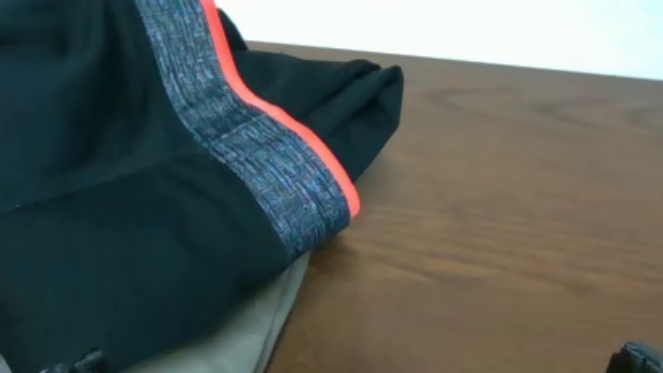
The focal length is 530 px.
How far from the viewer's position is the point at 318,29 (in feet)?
1.963

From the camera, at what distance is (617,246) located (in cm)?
35.8

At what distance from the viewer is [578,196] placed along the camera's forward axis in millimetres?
403

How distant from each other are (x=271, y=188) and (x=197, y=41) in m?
0.094

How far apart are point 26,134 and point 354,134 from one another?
0.154 meters

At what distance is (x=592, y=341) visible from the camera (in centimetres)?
29.3

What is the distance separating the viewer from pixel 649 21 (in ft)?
1.812

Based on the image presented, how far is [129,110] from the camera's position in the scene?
9.19 inches

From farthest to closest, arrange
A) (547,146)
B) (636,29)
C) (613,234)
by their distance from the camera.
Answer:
(636,29), (547,146), (613,234)

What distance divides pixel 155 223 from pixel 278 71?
0.142m

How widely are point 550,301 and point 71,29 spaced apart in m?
0.298

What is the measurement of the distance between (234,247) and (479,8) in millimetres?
463

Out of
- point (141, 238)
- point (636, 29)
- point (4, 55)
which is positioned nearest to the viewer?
point (141, 238)

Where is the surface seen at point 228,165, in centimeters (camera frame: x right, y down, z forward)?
(-4.3, -0.9, 22.5)

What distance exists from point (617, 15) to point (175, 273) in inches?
21.93

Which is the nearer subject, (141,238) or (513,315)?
(141,238)

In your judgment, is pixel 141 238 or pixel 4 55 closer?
pixel 141 238

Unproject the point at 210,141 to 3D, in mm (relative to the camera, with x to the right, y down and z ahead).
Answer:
(-53, -20, 234)

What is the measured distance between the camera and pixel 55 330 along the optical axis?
0.184 m

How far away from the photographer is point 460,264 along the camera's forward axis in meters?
0.338

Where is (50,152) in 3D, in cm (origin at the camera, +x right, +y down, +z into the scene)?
(-10.7, -1.3, 20.5)

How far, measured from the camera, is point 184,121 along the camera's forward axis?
0.795 feet

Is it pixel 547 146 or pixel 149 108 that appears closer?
pixel 149 108
